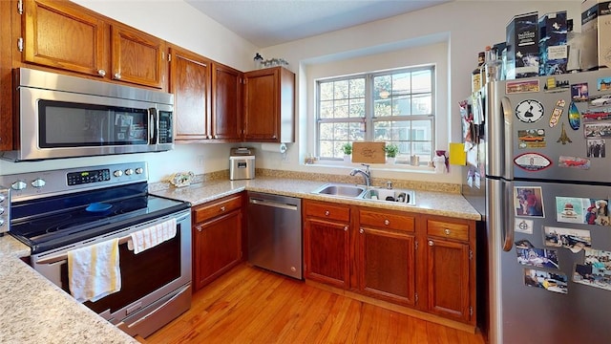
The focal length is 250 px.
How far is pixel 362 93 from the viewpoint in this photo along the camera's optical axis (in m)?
2.86

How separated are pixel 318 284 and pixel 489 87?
1941 millimetres

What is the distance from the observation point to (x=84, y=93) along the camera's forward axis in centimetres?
144

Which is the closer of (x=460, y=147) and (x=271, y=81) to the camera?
(x=460, y=147)

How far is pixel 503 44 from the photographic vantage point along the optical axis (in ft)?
5.53

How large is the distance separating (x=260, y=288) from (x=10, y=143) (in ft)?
6.18

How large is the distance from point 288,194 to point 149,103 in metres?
1.28

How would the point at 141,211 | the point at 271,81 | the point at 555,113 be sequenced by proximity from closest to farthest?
1. the point at 555,113
2. the point at 141,211
3. the point at 271,81

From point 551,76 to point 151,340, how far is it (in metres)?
2.76

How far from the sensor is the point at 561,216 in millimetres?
1246

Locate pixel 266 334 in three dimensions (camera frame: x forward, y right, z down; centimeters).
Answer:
(172, -27, 112)

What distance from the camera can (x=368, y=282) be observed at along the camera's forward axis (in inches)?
79.3

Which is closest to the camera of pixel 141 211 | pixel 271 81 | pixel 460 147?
pixel 141 211

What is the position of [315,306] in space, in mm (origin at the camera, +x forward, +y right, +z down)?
(2021, 81, 1084)

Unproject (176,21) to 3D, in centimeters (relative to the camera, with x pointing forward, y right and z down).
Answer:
(226, -117, -136)

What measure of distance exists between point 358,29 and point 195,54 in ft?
5.33

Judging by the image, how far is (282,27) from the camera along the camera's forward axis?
264 centimetres

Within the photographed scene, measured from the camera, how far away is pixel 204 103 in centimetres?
235

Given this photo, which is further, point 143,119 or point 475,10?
point 475,10

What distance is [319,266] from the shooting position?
2.22 m

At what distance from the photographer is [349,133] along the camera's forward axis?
2.95 metres

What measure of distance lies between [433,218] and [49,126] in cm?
238

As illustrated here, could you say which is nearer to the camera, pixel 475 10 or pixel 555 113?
pixel 555 113
